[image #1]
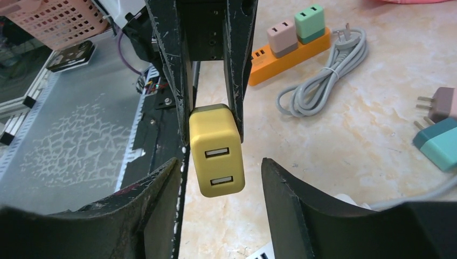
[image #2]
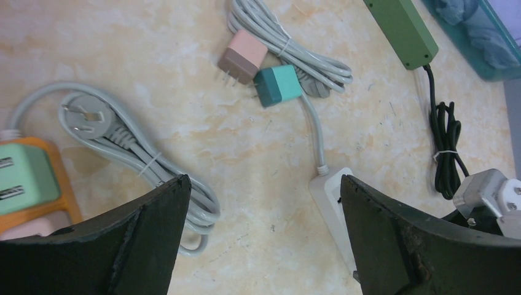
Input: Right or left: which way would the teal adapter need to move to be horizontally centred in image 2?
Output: Right.
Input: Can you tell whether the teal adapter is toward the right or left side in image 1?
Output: Right.
